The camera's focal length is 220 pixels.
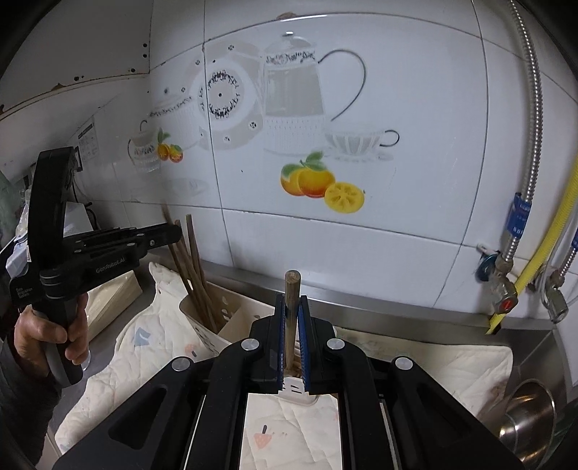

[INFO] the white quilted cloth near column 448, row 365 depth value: 25.1 centimetres
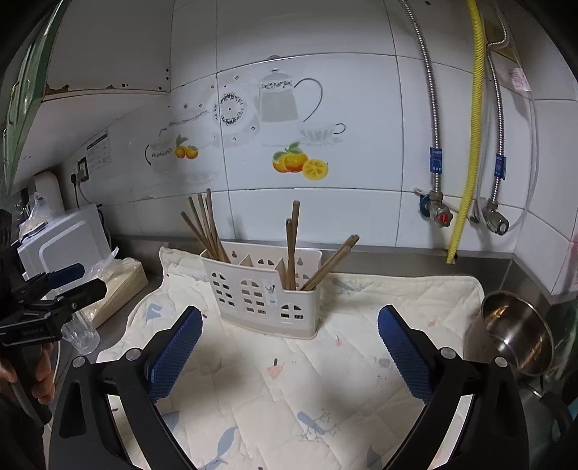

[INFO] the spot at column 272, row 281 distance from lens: 31.1 centimetres
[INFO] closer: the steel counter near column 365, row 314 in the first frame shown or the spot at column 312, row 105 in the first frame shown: The spot at column 312, row 105 in the first frame shown
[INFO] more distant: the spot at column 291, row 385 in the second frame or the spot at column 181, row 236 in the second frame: The spot at column 181, row 236 in the second frame
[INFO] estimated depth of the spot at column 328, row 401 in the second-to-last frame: 26.8 centimetres
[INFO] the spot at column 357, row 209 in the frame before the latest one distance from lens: 24.3 centimetres
